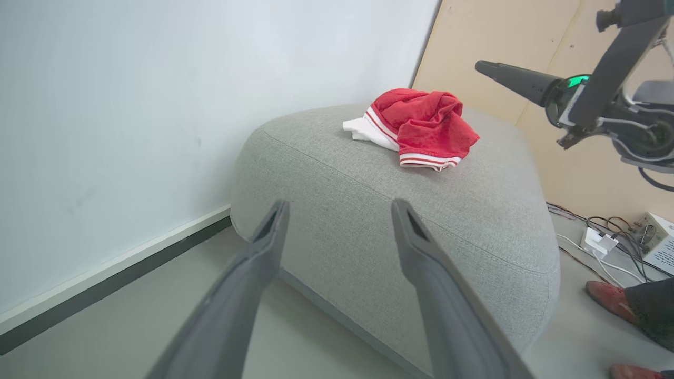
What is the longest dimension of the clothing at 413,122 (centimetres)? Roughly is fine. approximately 20 centimeters
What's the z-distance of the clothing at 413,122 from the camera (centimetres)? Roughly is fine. approximately 39 centimeters
